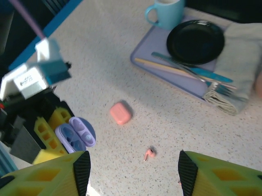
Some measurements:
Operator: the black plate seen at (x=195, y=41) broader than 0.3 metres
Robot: no
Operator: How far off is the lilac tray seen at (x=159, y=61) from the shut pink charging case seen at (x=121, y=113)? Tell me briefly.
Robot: About 0.185 metres apart.
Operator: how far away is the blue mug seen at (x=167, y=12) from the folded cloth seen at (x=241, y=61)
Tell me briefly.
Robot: It comes to 0.220 metres.
